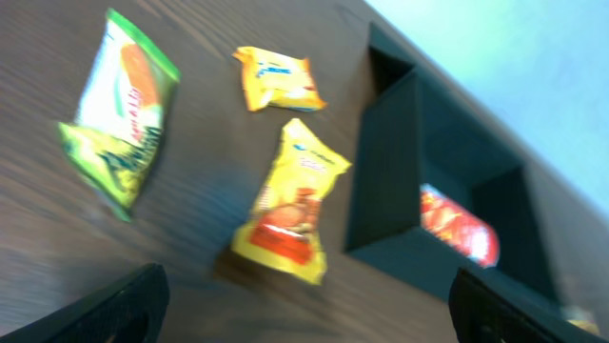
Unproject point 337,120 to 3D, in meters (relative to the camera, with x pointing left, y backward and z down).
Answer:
(-0.033, -0.337, -0.056)

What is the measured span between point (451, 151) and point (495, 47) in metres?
0.341

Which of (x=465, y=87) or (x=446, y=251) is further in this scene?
(x=465, y=87)

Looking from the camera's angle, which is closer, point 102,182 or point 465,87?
point 102,182

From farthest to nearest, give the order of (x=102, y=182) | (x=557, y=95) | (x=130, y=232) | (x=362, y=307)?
(x=557, y=95)
(x=362, y=307)
(x=130, y=232)
(x=102, y=182)

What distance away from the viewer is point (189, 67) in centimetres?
25.3

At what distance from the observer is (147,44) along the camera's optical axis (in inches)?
8.32

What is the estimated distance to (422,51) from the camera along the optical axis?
59.9 cm

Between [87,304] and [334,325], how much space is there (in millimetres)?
192

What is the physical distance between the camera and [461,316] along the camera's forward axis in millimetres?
88

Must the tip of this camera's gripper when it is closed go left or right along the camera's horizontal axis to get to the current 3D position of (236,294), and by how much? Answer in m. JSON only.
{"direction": "left", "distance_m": 0.044}

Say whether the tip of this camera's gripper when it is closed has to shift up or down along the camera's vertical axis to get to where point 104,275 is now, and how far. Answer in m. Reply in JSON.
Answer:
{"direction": "down", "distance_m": 0.021}

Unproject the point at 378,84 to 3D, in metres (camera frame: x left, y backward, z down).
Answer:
(-0.099, -0.429, -0.121)

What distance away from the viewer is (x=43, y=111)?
17.8cm

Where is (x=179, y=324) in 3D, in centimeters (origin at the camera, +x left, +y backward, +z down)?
(7.1, -17.0, 8.5)

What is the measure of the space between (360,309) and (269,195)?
0.116 m

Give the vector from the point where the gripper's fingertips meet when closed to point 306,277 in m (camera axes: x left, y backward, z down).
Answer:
(-0.001, -0.113, 0.038)

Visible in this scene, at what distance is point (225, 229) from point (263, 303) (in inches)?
2.17

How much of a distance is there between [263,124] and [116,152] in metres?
0.130

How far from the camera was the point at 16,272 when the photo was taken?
0.468ft

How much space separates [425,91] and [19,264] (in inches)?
13.53

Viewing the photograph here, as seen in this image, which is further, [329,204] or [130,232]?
[329,204]

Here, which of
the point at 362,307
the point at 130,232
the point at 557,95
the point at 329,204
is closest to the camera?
the point at 130,232

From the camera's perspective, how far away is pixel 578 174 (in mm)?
771

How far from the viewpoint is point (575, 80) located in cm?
60.3

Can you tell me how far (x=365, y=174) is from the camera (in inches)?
11.47

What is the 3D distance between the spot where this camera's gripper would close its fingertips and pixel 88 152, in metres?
0.126
